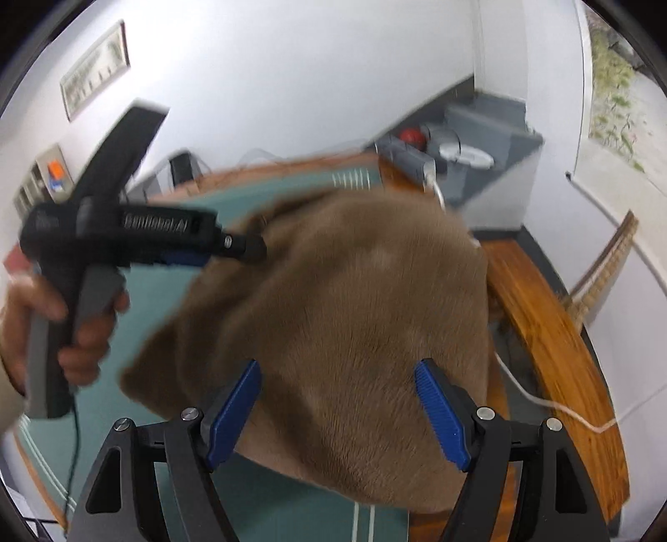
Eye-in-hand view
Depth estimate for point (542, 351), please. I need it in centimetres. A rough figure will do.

49

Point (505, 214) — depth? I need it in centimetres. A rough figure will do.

122

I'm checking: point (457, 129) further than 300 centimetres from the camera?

no

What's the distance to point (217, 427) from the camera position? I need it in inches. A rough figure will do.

3

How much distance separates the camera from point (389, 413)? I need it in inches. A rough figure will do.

5

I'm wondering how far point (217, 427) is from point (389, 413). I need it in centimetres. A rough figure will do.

9

